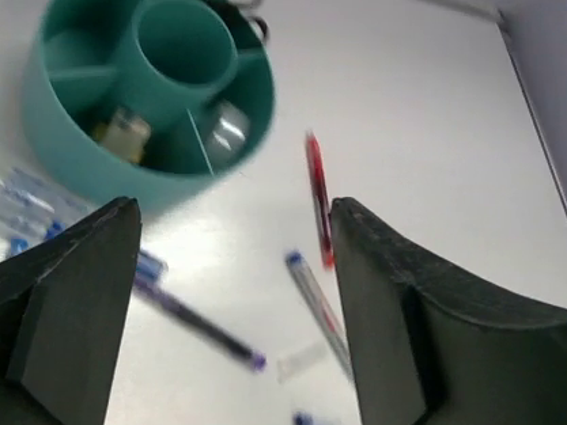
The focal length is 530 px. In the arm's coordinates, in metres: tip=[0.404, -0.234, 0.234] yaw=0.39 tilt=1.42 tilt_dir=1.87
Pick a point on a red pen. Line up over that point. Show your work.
Red pen: at (312, 148)
Where the gripper would land: (57, 328)
Gap right in the picture ≈ 0.187 m
Gap up in the picture ≈ 0.169 m
Picture right, in the arm's axes = (cos(yaw), sin(yaw)) = (cos(0.39), sin(0.39)) = (0.925, 0.380)
Picture up, in the arm's axes = (-sin(yaw), cos(yaw)) = (-0.380, 0.925)
Move = gap right × picture right + gap up × picture up = 0.187 × (0.925, 0.380) + 0.169 × (-0.380, 0.925) = (0.109, 0.227) m
Goal = tip + move = (0.404, -0.234) + (0.109, 0.227) = (0.513, -0.007) m
Length of the move = √(0.109² + 0.227²) = 0.252 m
Lined up to begin with (within 0.02 m)? 0.252 ≥ 0.02, so no
